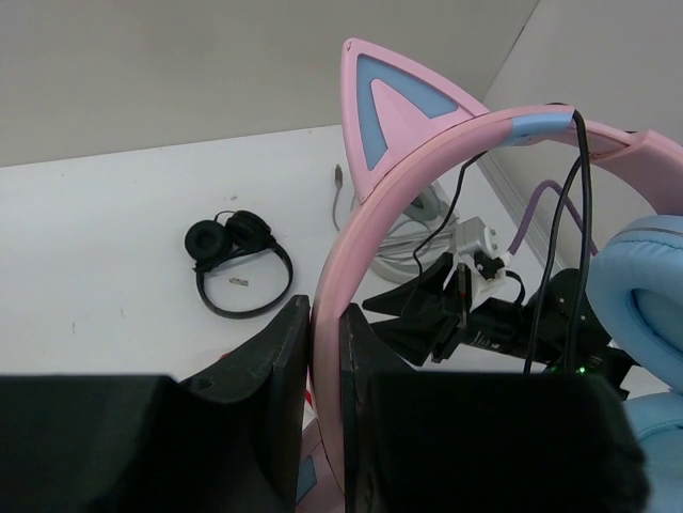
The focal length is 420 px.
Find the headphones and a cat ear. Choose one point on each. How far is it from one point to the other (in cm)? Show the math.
Headphones: pixel (211, 243), depth ≈ 64.6 cm
Cat ear: pixel (399, 104), depth ≈ 13.4 cm
Gap across the image ≈ 22.0 cm
Depth gap = 64.6 - 13.4 = 51.2 cm
Total distance = √(gap across the image² + depth gap²) = √(22.0² + 51.2²) = 55.7 cm
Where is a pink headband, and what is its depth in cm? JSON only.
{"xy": [395, 160], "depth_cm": 13.2}
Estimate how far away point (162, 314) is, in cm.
62.2
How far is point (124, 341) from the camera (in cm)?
59.3
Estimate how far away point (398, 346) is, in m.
0.456
